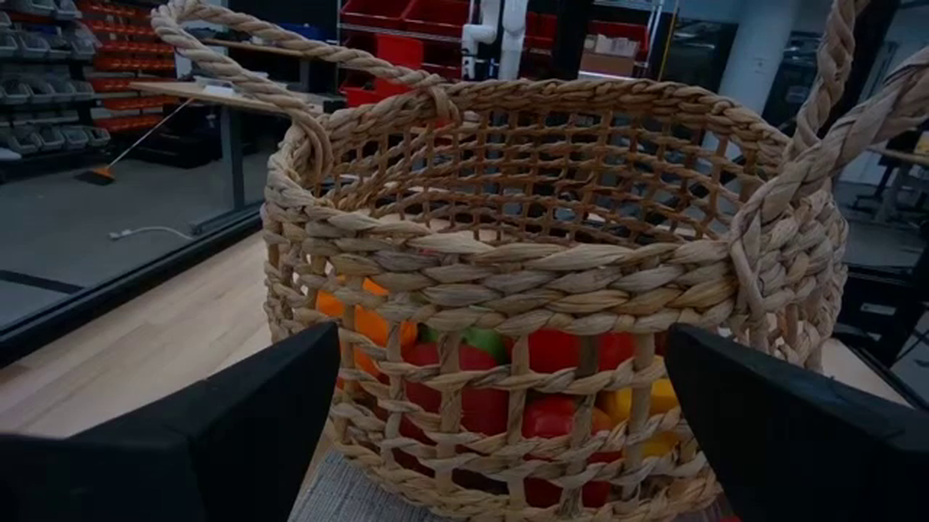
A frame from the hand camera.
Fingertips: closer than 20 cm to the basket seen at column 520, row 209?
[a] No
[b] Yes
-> a
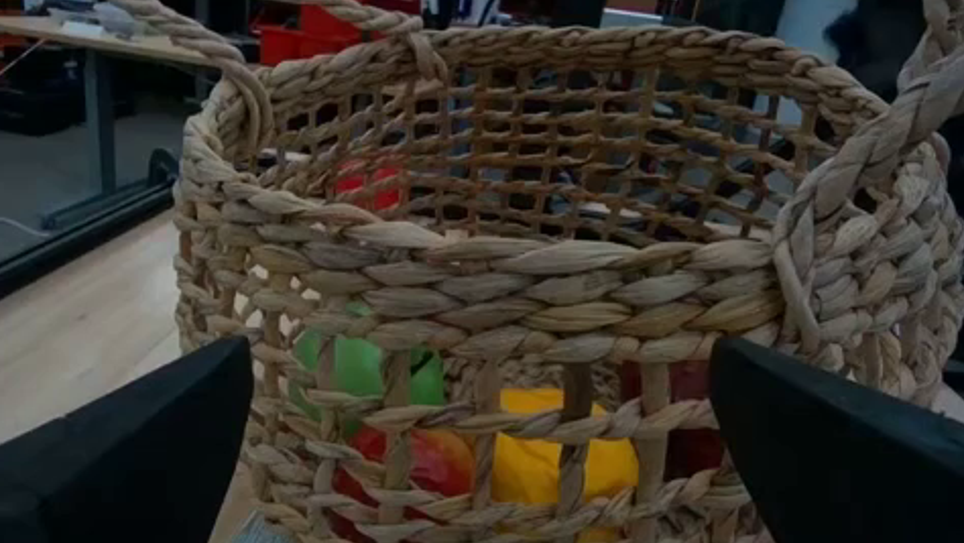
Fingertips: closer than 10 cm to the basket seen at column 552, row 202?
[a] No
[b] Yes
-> a
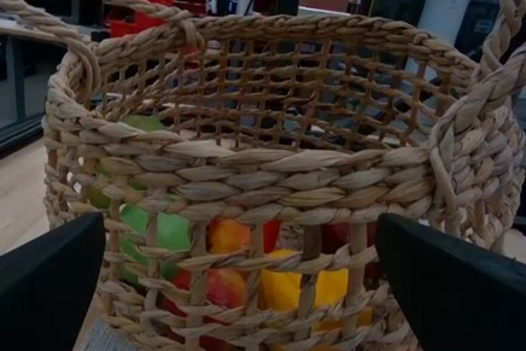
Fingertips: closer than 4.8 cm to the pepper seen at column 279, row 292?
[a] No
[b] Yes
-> a
